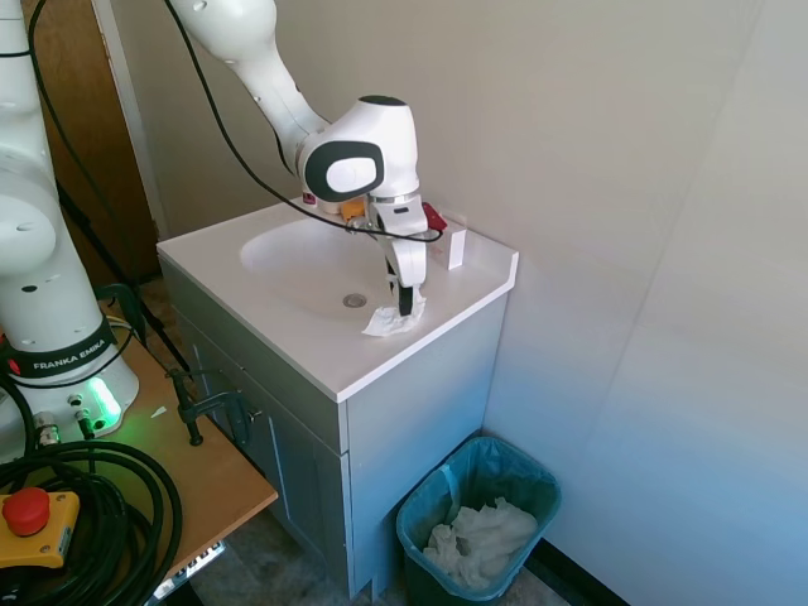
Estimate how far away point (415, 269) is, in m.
0.733
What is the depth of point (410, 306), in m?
0.839
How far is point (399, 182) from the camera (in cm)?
71.9
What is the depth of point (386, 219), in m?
0.713
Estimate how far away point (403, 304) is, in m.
0.832
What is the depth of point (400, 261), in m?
0.722
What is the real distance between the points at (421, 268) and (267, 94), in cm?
32.3
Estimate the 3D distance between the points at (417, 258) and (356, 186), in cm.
13.5
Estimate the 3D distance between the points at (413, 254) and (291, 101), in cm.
27.8
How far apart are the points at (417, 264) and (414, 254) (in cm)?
1.6
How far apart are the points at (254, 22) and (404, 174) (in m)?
0.269
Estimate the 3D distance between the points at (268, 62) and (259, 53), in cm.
4.1
